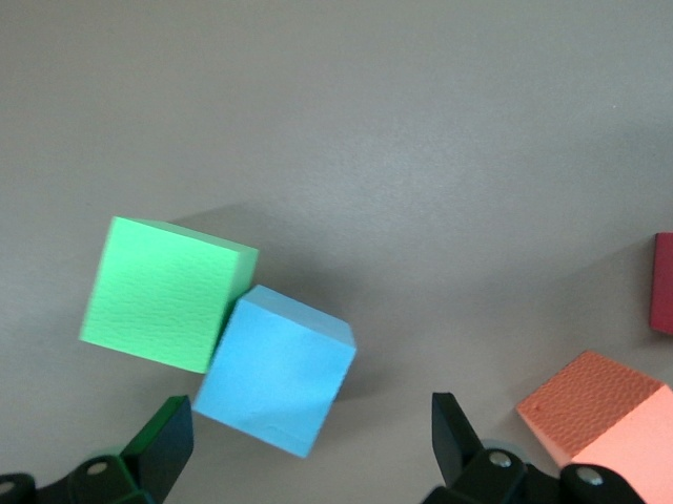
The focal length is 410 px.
1. L/R offset to the light blue block from the tips? [metres]
0.015m left, more or less.
2. L/R offset to the neighbour cube at <602, 414> from the tips? [metres]
0.147m right, more or less.
3. L/R offset to the green cube at <171, 280> from the tips? [metres]
0.067m left, more or less.
4. How much reach is still needed along the approach axis to get level with the green cube at <171, 280>? [metres]
Approx. 0.031m.
5. In the approach direction, what's the distance between the fingertips and the light blue block? [metres]
About 0.032m, forward only.
